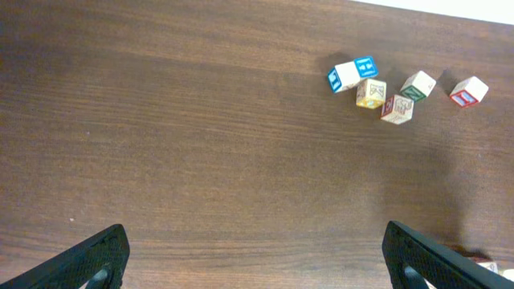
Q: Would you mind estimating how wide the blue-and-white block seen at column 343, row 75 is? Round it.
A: approx. 0.04 metres
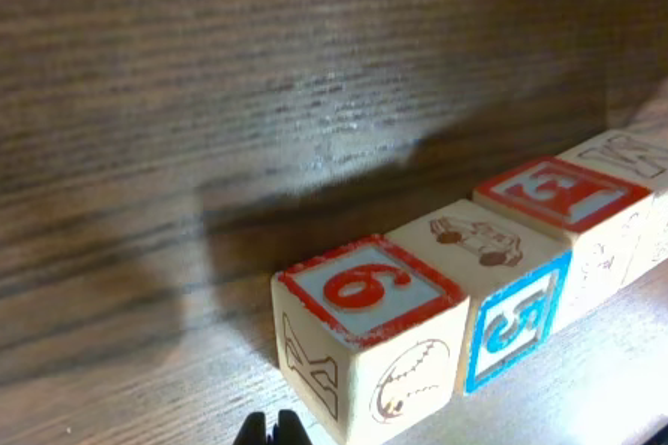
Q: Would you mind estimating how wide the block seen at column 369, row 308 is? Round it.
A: approx. 0.04 metres
